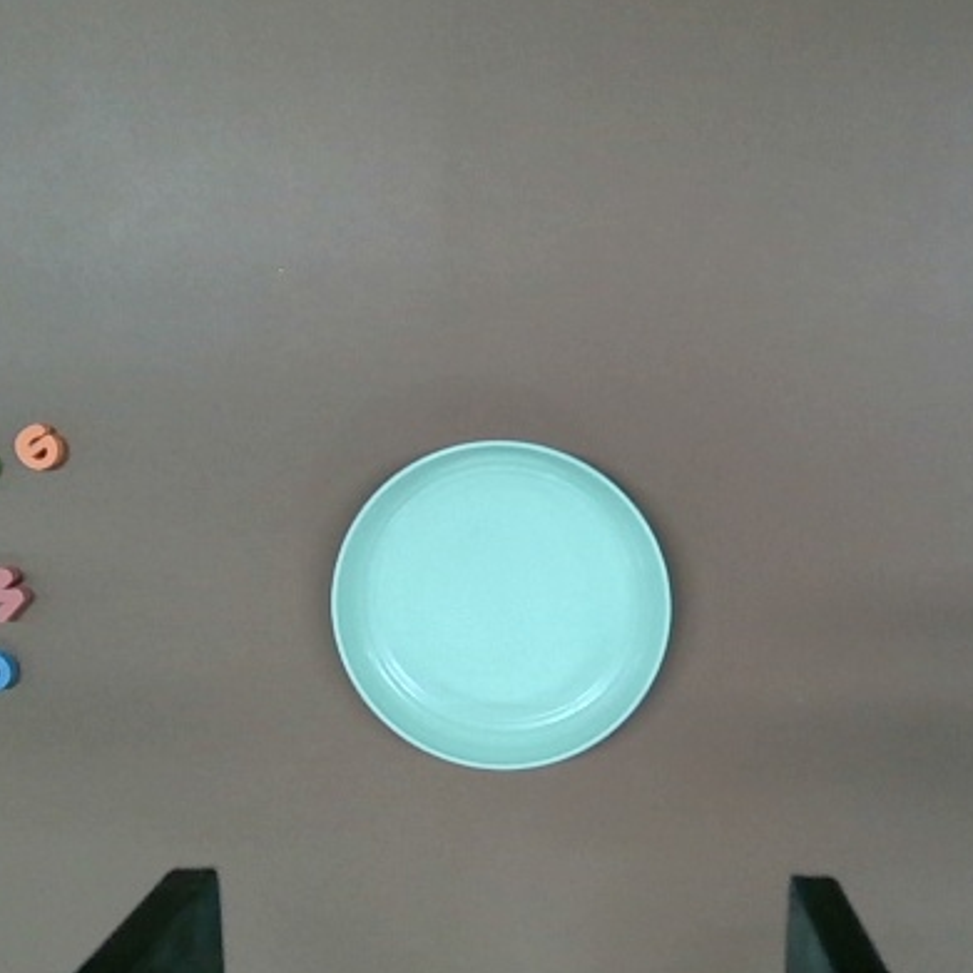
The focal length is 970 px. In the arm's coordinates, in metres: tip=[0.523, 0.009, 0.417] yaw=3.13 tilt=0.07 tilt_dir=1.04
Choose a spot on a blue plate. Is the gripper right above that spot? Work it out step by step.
Blue plate: at (501, 586)
Going straight down, the gripper lands at: (573, 526)
Gap right in the picture ≈ -0.044 m
Gap up in the picture ≈ -0.037 m
Picture right, in the arm's axes = (cos(yaw), sin(yaw)) = (cos(3.13), sin(3.13)) = (-1.000, 0.012)
Picture up, in the arm's axes = (-sin(yaw), cos(yaw)) = (-0.012, -1.000)
Move = gap right × picture right + gap up × picture up = -0.044 × (-1.000, 0.012) + (-0.037) × (-0.012, -1.000) = (0.044, 0.036) m
New position = tip + move = (0.523, 0.009) + (0.044, 0.036) = (0.567, 0.045) m
Distance to move = √(0.044² + 0.036²) = 0.057 m
Lined up (within 0.02 m)? 0.057 ≥ 0.02, so no
